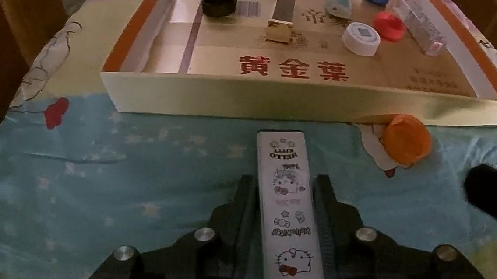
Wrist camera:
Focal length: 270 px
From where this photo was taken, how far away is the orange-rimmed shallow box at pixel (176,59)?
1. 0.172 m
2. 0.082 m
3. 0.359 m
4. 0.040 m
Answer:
1. 0.172 m
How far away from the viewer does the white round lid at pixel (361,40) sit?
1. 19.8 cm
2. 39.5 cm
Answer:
1. 19.8 cm
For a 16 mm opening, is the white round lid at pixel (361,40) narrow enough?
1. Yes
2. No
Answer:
2. No
